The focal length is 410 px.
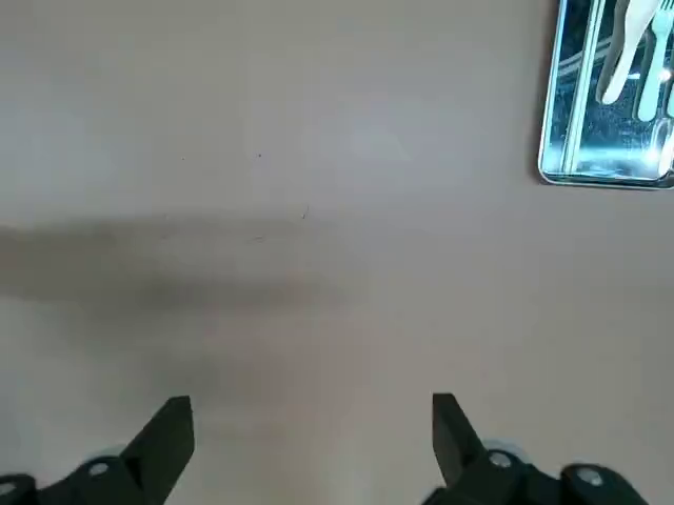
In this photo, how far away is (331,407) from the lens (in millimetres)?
616

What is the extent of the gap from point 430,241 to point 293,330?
0.234 meters

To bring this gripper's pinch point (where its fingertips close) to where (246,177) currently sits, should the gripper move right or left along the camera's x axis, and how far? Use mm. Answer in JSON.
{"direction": "left", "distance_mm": 116}

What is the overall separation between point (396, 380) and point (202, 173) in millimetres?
408

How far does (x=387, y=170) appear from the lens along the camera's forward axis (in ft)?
1.817

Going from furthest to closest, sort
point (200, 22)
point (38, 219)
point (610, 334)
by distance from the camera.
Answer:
point (610, 334)
point (38, 219)
point (200, 22)

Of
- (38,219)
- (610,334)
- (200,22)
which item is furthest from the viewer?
(610,334)

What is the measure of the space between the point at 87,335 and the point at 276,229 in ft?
1.050

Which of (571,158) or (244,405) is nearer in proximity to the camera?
(571,158)

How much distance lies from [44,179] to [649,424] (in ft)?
3.140

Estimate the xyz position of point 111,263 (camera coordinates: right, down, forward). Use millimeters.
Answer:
(-321, 13, 573)

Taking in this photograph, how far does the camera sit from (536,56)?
528mm

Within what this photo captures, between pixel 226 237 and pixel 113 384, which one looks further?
pixel 113 384

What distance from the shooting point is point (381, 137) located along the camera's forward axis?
0.545 m

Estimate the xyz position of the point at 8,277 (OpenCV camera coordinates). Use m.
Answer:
(-0.468, 0.033, 0.574)

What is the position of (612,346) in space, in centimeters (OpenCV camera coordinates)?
(40.9, 13.8, 60.3)

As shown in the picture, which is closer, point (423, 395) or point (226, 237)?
point (226, 237)

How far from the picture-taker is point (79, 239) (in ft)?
1.857

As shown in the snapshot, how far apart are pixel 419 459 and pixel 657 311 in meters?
0.417

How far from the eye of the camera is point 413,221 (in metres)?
0.567

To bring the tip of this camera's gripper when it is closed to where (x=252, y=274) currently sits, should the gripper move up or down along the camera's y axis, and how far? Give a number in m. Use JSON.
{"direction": "up", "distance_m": 0.027}

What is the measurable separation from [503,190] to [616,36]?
0.777 ft

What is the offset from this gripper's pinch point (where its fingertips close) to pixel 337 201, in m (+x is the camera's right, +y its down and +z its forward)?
(0.007, -0.127, 0.405)

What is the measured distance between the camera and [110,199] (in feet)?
1.826

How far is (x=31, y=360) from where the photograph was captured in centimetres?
59.7

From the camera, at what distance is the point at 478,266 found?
0.579 m

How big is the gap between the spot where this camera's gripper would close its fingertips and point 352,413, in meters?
0.501
